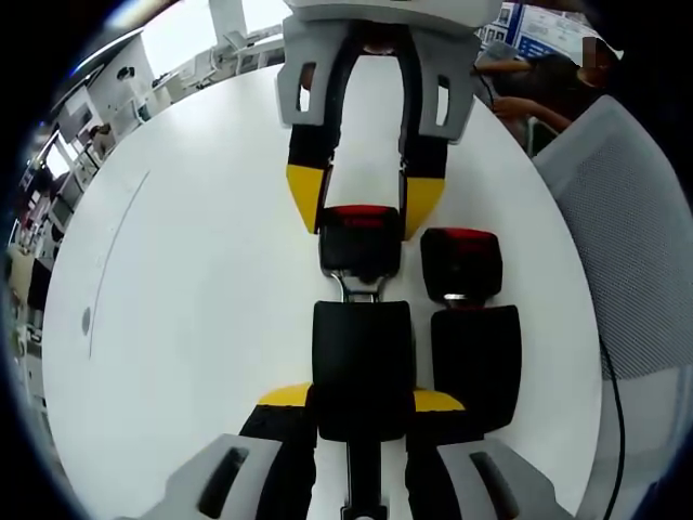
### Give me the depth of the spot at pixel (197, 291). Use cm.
around 15.0 cm

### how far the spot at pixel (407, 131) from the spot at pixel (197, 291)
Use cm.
around 18.2 cm

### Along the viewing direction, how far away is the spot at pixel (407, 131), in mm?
around 100 mm

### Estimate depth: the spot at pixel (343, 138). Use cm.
around 21.1 cm

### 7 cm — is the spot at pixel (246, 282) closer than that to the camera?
no

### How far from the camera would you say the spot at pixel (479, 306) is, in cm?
around 13.1 cm

